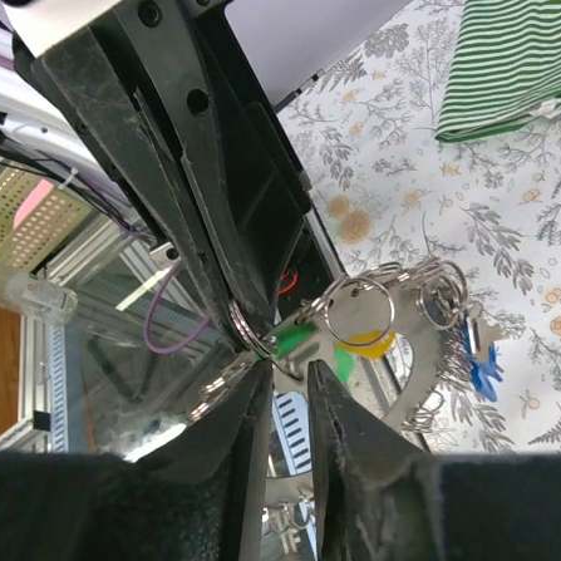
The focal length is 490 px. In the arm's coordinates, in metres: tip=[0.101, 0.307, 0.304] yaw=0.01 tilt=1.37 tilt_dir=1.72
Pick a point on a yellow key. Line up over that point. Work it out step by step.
Yellow key: pixel (373, 352)
Where the gripper would land: (512, 475)
Gap right in the picture ≈ 0.014 m, ignoring height (the point only appears left of the landing spot because of the viewpoint)
Gap up in the picture ≈ 0.011 m
Picture right, in the arm's axes = (cos(yaw), sin(yaw)) = (cos(0.01), sin(0.01)) = (1.000, 0.010)
Picture up, in the arm's axes = (-sin(yaw), cos(yaw)) = (-0.010, 1.000)
Move = gap right × picture right + gap up × picture up = 0.014 × (1.000, 0.010) + 0.011 × (-0.010, 1.000) = (0.014, 0.011) m
Goal = tip + move = (0.101, 0.307) + (0.014, 0.011) = (0.115, 0.318) m
Distance to move = √(0.014² + 0.011²) = 0.018 m
Lined up before moving (within 0.02 m)? 0.018 < 0.02, so yes
